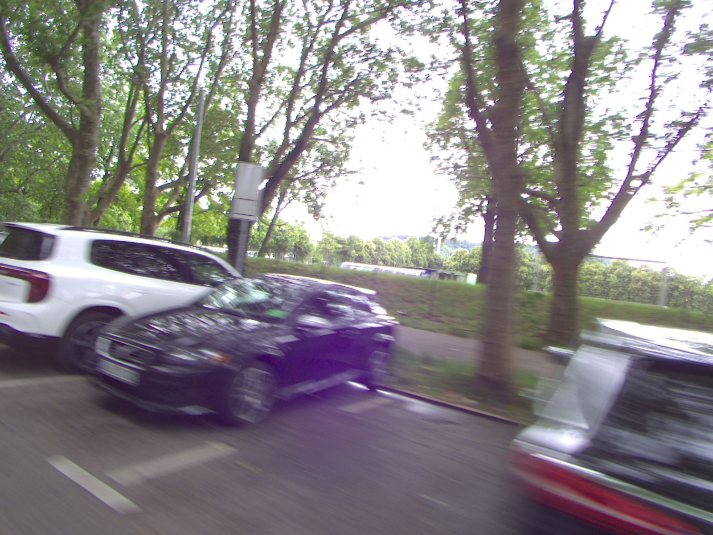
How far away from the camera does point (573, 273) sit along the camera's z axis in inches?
481

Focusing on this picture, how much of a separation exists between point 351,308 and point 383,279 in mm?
15888

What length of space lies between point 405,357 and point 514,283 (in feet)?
8.76

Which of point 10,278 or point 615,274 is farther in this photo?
point 615,274

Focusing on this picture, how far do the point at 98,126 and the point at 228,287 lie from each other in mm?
11554

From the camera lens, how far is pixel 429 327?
44.6 ft

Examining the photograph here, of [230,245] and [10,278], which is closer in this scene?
[10,278]

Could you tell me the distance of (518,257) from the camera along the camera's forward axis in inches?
253

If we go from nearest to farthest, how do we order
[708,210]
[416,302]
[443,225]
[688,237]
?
[416,302]
[708,210]
[688,237]
[443,225]

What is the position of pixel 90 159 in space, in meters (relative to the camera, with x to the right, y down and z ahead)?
(-8.28, -3.23, 14.07)

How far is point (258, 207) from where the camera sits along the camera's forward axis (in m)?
10.0

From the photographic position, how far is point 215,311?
4819 mm

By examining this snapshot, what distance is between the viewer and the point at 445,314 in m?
16.7

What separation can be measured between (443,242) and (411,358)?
27963 mm

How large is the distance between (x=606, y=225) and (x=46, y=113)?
657 inches

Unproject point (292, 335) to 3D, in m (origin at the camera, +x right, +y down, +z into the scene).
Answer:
(-0.68, 0.69, 4.64)

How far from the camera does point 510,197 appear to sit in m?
6.41

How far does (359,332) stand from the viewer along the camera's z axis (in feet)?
18.8

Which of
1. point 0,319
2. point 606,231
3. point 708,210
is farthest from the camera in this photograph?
point 708,210

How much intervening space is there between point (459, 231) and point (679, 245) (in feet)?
47.6

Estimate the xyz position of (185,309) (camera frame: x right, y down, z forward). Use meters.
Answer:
(-1.95, 0.46, 5.07)

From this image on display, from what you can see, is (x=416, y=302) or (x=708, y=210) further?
(x=708, y=210)

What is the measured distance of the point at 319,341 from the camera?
502cm
